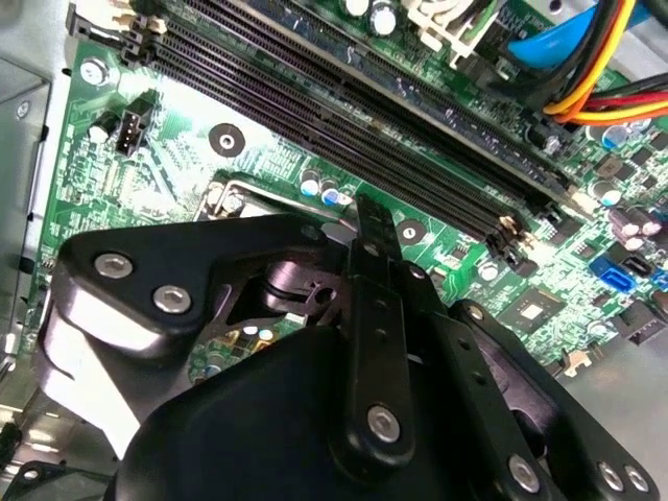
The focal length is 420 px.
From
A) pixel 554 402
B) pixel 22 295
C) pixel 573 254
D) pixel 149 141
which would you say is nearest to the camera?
pixel 554 402

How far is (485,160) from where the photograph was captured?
0.14 m

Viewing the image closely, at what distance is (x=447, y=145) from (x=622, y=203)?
0.07 metres

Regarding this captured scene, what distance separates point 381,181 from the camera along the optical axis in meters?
0.14

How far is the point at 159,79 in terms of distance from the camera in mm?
127

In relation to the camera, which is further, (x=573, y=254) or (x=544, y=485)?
(x=573, y=254)

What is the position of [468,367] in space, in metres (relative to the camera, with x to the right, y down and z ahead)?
(0.028, 0.024, 0.085)

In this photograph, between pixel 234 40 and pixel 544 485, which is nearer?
pixel 544 485

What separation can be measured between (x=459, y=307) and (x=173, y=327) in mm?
83

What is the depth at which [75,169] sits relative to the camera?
14.4 centimetres

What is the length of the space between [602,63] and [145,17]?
0.353 ft

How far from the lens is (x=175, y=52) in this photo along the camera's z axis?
118mm

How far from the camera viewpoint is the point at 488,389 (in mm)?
81

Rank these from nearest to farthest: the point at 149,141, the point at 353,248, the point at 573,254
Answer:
the point at 353,248 → the point at 149,141 → the point at 573,254

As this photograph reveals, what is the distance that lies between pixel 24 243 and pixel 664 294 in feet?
0.88

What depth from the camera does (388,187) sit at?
14.2 centimetres

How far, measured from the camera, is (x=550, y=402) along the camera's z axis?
0.10 metres

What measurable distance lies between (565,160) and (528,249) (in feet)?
0.11

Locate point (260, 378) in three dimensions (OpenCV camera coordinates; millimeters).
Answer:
(-12, 22, 69)

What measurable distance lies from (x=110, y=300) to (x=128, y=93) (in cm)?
9.1

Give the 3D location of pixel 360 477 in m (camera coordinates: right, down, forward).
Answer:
(0.004, 0.034, 0.060)

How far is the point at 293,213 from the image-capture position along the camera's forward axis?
15.3 cm
